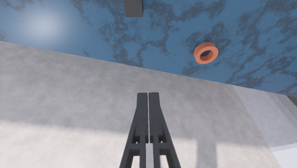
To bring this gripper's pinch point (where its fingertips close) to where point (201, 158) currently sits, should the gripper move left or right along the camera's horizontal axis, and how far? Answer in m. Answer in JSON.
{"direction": "right", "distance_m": 0.255}

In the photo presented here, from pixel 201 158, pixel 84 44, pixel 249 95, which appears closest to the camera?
pixel 84 44

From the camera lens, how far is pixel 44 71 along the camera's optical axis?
65.7cm

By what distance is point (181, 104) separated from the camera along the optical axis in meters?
0.733

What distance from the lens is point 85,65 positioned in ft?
2.471

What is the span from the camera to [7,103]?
511mm

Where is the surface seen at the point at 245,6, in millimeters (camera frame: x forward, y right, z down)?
(214, 183, -146)

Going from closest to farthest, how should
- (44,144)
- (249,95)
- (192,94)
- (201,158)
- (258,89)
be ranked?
1. (258,89)
2. (44,144)
3. (201,158)
4. (192,94)
5. (249,95)

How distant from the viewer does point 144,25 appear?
24.5 centimetres

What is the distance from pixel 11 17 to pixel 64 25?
0.104 metres

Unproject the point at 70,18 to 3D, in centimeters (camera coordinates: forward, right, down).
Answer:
(23.9, -16.3, -13.7)

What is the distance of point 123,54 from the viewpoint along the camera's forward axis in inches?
11.95

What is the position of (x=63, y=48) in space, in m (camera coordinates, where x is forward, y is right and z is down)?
(0.293, -0.220, -0.092)

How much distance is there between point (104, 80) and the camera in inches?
28.09

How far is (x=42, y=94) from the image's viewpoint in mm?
571

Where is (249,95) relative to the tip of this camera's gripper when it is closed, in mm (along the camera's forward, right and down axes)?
(994, 978, 96)

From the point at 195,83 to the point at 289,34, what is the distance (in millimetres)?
650

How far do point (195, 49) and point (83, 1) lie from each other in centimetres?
25.9

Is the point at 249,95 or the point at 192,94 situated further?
the point at 249,95

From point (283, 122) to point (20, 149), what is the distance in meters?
1.527

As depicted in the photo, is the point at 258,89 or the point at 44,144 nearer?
the point at 258,89

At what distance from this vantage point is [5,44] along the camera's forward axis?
715 millimetres

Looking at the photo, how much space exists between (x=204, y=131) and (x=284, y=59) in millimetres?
482

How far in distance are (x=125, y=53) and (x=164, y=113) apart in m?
0.466

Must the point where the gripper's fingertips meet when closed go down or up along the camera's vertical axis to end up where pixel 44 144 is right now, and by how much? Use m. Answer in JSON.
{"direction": "down", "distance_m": 0.225}

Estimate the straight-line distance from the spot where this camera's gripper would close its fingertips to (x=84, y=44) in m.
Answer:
0.264

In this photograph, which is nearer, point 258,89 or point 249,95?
point 258,89
